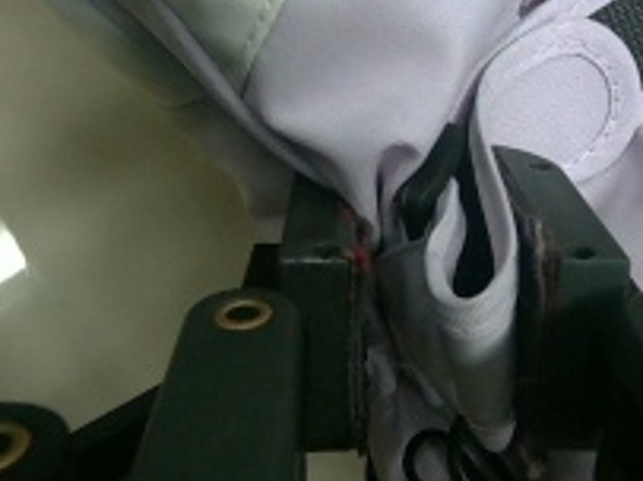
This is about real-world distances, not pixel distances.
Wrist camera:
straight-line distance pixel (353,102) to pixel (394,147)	0.3 in
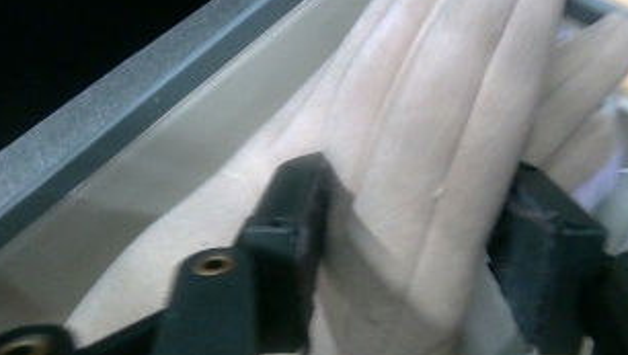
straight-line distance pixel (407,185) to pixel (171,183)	6.1 in
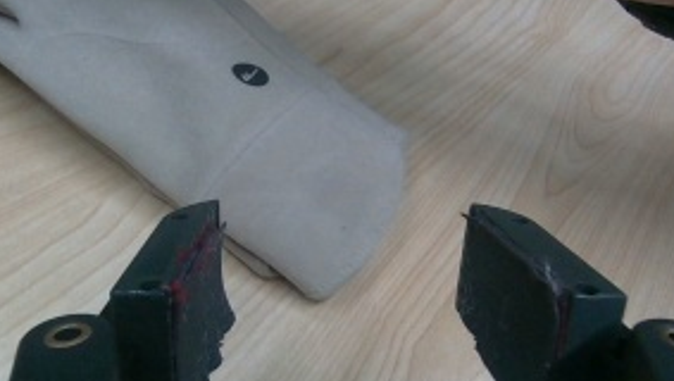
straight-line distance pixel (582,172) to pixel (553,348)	7.9 in
